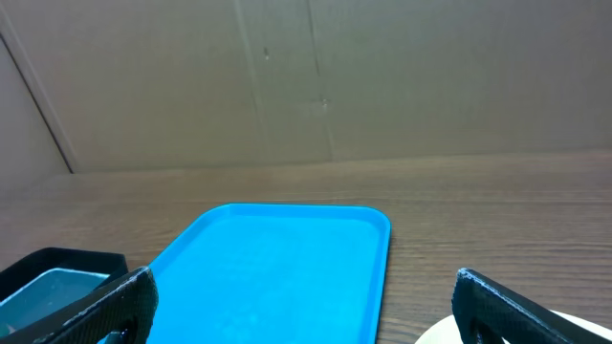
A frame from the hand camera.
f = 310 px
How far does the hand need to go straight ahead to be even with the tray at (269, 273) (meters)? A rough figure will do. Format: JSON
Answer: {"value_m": 0.21}
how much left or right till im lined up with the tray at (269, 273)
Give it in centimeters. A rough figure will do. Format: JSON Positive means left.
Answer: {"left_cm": 4}
